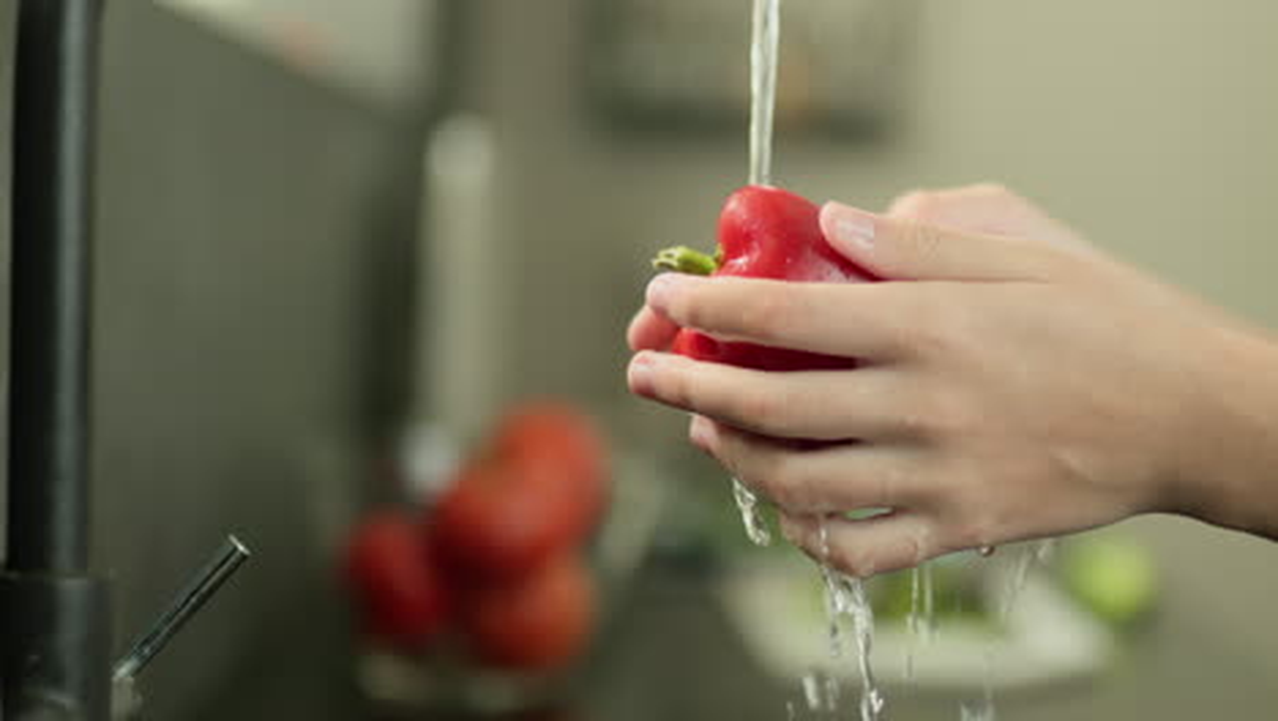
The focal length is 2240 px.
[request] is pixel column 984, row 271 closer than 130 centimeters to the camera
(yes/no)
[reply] Yes.
